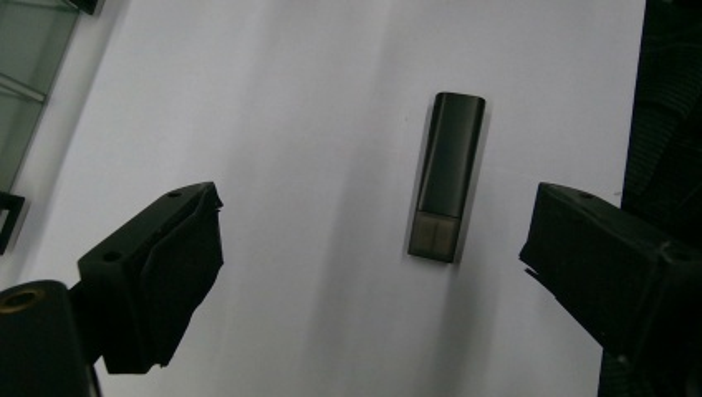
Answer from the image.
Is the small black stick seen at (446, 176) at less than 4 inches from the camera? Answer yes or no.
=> no
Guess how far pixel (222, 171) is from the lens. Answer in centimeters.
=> approx. 15.1 centimeters
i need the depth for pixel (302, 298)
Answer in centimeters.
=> approx. 13.7 centimeters
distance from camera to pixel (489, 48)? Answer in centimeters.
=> approx. 14.4 centimeters
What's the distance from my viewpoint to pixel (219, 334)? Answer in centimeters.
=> approx. 13.9 centimeters
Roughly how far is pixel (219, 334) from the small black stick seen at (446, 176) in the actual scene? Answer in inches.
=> approx. 4.1 inches
